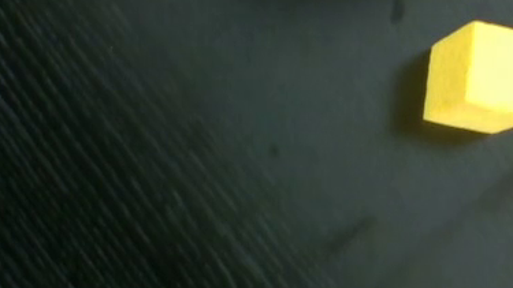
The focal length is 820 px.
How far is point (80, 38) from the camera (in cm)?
32.7
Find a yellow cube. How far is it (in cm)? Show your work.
Location: (483, 75)
Endpoints: (479, 133), (492, 23)
Span in the image = √((492 − 479)² + (133 − 23)²) = 111 px
Actual span ≈ 4.7 cm
Depth = focal length × actual span ÷ span in the image = 820 × 4.7 ÷ 111 = 34.7 cm
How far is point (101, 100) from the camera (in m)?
0.327
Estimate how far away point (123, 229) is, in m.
0.326
